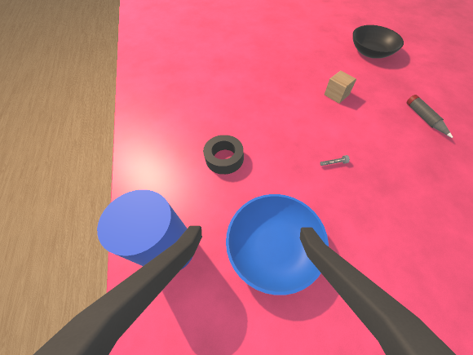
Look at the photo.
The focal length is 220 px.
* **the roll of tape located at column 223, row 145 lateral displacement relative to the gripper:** 0.040 m to the left.
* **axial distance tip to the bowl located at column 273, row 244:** 0.086 m.
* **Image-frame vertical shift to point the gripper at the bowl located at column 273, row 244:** Down.
